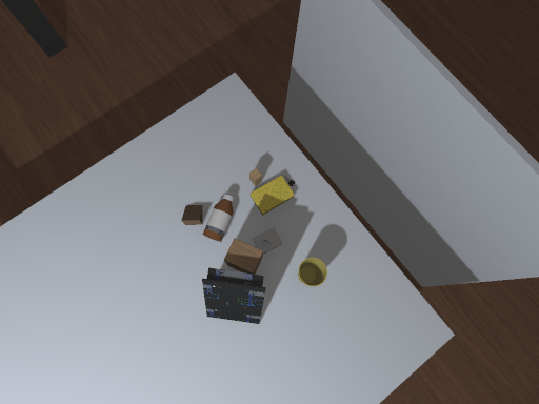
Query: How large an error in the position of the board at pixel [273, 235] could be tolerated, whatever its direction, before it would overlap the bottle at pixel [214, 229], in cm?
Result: 7.8
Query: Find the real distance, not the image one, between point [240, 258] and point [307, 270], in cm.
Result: 24.6
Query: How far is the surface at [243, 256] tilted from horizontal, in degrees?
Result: 0
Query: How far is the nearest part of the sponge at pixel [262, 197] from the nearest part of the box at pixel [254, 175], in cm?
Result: 1.5
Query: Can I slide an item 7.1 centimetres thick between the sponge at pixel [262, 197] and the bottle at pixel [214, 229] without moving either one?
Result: no
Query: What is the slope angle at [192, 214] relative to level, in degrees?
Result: 48
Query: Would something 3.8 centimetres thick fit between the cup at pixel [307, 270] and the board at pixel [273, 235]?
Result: yes
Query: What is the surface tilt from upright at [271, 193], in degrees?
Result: 90
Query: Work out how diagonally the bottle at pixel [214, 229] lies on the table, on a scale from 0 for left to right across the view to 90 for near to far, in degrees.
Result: 70
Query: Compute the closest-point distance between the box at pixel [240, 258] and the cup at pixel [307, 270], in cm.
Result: 9.7
